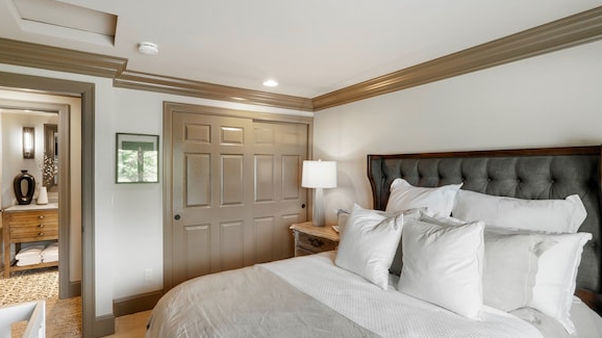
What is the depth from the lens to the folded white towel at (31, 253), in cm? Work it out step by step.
Edge pixels: (15, 255), (41, 256)
Physical size across the view ≈ 33.9 cm
Size in pixels = √((41 − 15)² + (256 − 255)²) = 26 px
Focal length ≈ 310 px
Distance from the camera = focal length × physical size / size in pixels = 310 × 33.9 / 26 = 404.2 cm
